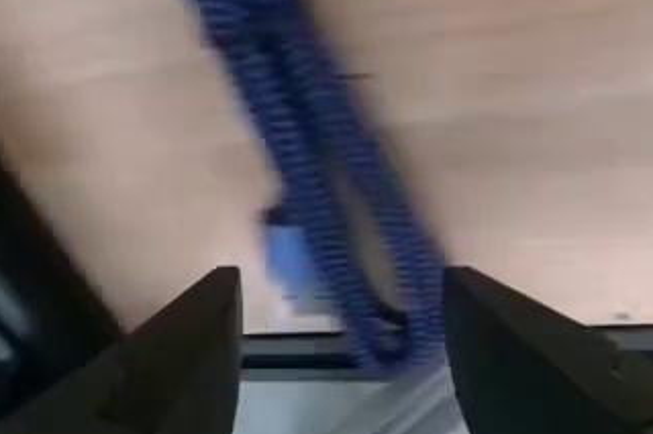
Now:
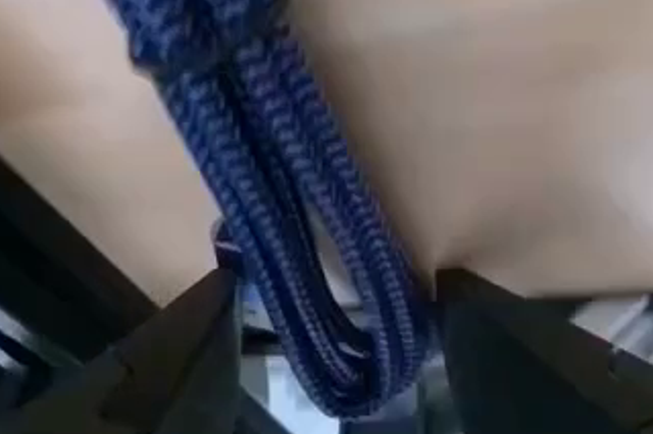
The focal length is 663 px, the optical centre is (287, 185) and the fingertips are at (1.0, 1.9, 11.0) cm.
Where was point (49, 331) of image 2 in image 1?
[48, 329]
